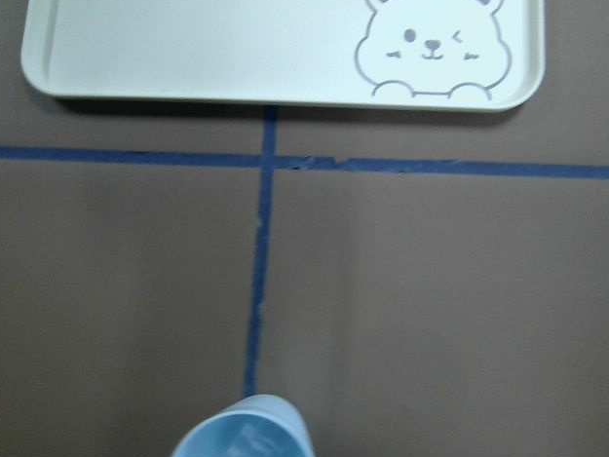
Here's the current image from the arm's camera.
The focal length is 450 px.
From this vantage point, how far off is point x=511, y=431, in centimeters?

29.8 centimeters

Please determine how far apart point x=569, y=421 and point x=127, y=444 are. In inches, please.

11.7 inches

